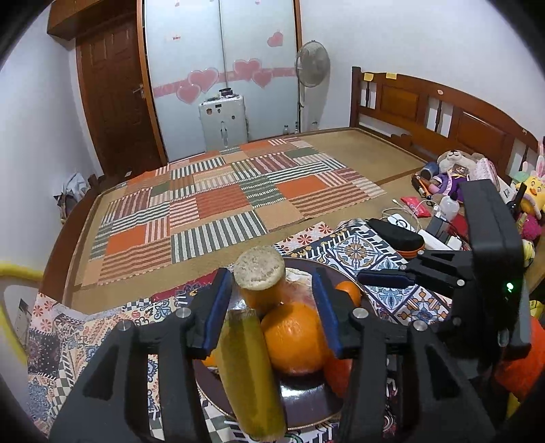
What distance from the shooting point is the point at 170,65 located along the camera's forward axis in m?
1.292

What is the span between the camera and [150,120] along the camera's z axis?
1463 mm

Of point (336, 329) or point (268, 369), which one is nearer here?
point (336, 329)

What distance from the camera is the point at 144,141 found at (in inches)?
79.17

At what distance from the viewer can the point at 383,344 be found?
0.183ft

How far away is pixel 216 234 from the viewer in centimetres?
60.5

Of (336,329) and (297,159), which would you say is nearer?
(336,329)

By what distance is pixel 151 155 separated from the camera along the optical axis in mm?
2148

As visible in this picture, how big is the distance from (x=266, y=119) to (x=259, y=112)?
0.354 ft

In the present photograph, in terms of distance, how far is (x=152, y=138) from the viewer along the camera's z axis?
6.681ft

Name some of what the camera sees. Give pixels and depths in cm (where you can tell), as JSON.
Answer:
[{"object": "patchwork mat", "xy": [211, 204], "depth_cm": 73.1}, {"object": "wooden headboard", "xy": [425, 101], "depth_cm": 83.4}, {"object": "plate", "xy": [303, 399]}]

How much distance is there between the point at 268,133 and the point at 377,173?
1480mm

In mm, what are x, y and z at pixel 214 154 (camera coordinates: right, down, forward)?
(-337, -370, 1126)

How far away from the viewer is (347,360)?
0.121 meters

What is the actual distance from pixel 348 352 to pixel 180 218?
714 mm

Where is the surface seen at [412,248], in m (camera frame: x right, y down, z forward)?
(0.305, 0.064, 0.381)

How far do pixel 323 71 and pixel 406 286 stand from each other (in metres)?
1.825

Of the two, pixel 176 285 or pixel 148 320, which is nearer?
pixel 148 320
